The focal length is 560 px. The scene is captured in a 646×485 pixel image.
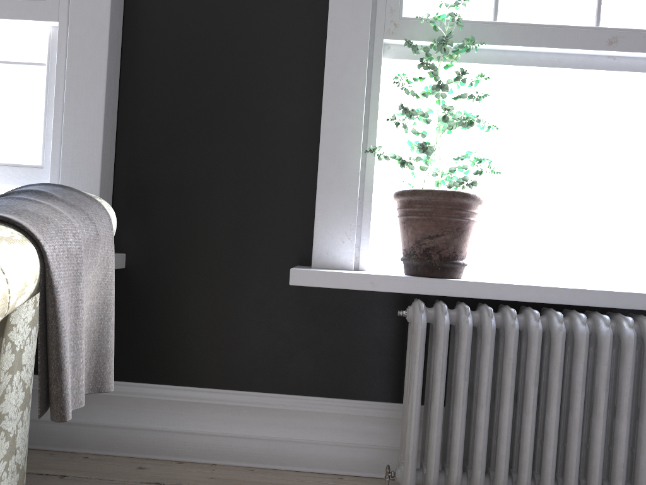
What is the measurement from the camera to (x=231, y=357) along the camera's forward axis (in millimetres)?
2536

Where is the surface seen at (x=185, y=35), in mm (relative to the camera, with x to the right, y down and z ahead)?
(-621, -981, 2518)

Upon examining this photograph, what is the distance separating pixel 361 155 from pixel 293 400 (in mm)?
1131

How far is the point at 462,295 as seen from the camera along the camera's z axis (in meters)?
2.20

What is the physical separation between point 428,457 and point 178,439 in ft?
3.66

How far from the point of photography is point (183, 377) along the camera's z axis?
255 cm

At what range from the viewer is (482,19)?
2383mm

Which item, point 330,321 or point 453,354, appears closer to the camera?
point 453,354

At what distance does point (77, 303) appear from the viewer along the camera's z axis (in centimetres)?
132

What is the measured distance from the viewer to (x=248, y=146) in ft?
8.25

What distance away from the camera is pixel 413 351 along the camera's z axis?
2.13 m

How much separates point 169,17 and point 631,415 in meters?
2.57

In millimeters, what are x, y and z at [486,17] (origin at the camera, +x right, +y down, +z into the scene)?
(695, -1006, 2383)

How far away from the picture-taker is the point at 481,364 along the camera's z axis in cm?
213

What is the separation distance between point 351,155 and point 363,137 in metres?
0.11

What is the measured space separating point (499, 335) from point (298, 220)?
3.22 feet

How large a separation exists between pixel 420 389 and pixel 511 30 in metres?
1.53

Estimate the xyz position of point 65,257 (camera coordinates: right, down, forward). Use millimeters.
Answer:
(-583, 10, 1269)

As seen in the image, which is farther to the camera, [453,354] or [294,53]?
[294,53]

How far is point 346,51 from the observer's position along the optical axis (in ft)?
7.72
